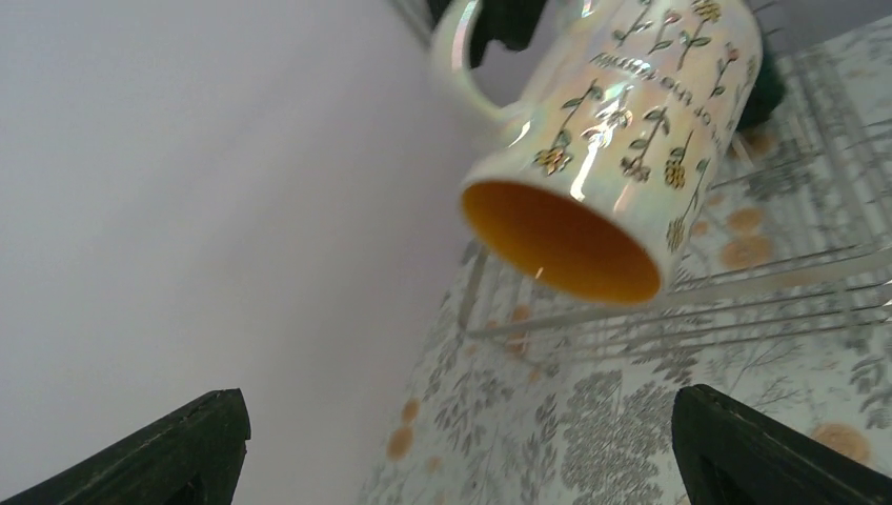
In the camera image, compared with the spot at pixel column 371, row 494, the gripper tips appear higher.
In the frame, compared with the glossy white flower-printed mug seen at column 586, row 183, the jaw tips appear lower.
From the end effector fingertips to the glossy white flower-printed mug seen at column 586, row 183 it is 86 mm.
